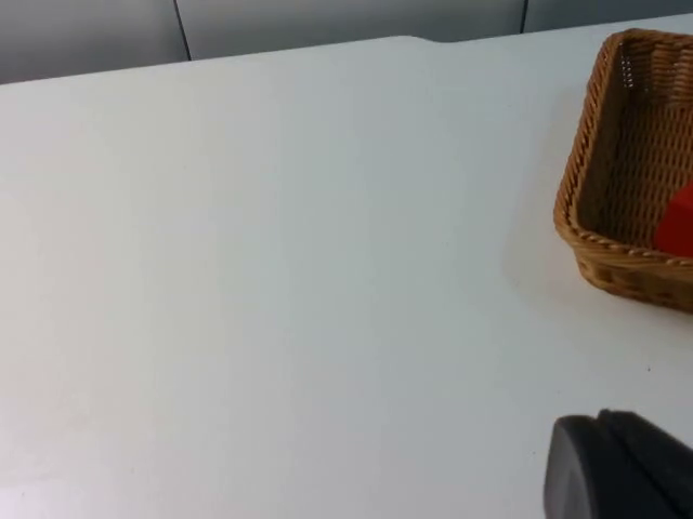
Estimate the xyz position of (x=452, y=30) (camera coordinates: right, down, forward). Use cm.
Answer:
(12.3, -29.3, 81.3)

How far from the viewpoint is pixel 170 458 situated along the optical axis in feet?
1.428

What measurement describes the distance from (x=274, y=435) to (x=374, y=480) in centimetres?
7.3

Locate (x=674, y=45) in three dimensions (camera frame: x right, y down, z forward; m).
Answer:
(0.291, -0.204, 0.604)

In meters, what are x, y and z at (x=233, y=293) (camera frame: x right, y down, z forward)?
(-0.093, 0.018, 0.526)

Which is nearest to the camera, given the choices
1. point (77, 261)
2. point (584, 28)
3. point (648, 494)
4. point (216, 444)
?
point (648, 494)

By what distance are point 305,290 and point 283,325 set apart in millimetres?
38

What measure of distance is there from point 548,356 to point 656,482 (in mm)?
386

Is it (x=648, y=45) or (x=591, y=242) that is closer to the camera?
(x=591, y=242)

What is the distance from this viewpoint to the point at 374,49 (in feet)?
2.479

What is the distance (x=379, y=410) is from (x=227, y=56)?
0.549 metres

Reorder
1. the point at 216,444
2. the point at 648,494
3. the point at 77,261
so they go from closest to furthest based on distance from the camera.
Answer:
the point at 648,494, the point at 216,444, the point at 77,261

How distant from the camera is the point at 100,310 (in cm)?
52.2

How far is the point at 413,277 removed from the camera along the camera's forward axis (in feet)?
1.723

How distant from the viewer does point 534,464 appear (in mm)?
416

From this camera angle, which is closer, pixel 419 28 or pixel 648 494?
pixel 648 494

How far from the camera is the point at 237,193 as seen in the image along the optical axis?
0.606 meters

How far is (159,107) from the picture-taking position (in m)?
0.705

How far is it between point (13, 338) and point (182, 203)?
178 mm

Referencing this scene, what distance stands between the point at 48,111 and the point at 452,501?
0.579 metres

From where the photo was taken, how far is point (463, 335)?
1.588 ft

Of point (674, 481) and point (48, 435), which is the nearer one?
point (674, 481)

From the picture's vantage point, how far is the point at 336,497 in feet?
1.348
